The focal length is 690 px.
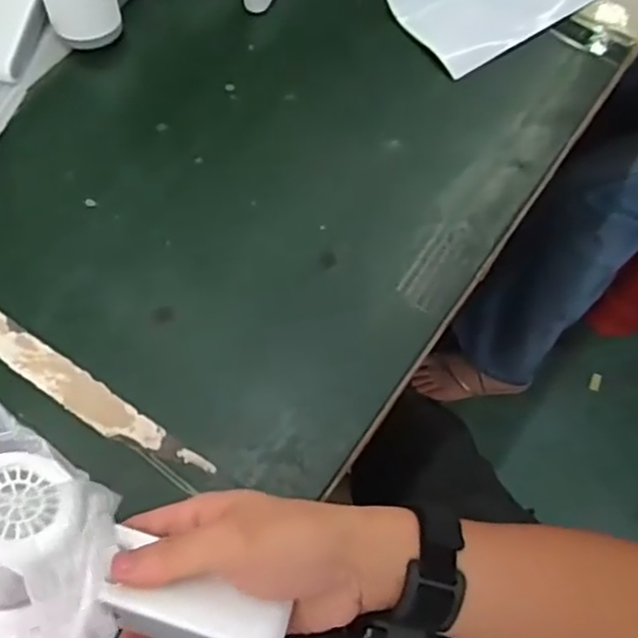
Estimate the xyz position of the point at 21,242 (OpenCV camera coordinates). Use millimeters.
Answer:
(-230, -59, 542)

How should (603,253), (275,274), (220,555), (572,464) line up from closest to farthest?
1. (220,555)
2. (275,274)
3. (603,253)
4. (572,464)

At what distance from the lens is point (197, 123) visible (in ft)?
1.94

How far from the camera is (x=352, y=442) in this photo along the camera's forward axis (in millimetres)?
477

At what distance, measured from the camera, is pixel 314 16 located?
64.2 cm

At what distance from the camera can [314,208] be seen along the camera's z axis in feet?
1.83

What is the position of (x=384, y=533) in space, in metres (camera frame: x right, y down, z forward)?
(0.033, 0.107, 0.342)

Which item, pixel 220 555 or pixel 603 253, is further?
pixel 603 253

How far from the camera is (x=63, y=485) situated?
0.33m

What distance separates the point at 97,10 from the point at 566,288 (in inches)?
30.57

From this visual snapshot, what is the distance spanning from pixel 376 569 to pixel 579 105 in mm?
444

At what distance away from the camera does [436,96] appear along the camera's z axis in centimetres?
61.1

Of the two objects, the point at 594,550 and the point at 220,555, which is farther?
the point at 594,550

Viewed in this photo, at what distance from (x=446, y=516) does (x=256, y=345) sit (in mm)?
206

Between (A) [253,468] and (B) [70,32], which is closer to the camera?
(A) [253,468]

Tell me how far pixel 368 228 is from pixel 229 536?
1.013 ft

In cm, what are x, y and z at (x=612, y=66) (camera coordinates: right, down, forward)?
(25.7, -22.0, 60.7)

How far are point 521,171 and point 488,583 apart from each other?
33.9 centimetres

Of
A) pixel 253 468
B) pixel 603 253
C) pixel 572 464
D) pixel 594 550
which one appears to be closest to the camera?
pixel 594 550

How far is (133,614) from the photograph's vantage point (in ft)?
1.03

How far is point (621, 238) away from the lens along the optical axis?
0.98 m

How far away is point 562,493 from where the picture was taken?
1.25 metres

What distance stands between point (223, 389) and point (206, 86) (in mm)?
276
